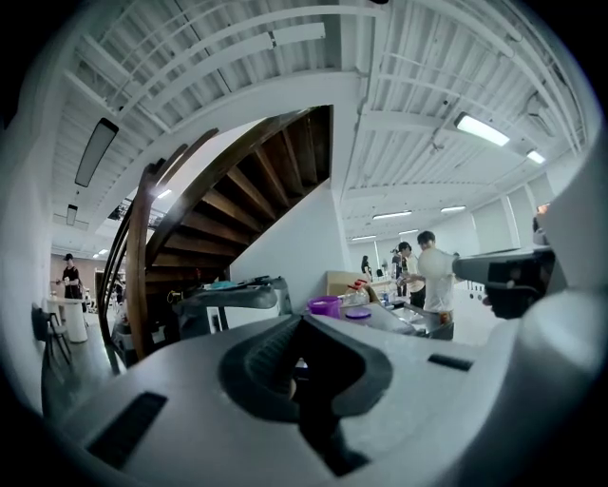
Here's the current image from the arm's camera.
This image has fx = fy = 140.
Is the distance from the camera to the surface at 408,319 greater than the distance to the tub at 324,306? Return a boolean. true
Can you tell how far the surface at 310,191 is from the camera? approximately 6.7ft
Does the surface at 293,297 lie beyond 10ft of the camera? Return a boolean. false
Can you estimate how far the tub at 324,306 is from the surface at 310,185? approximately 6.1ft
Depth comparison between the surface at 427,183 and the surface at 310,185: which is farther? the surface at 427,183
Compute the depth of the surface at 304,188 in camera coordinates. approximately 6.7ft
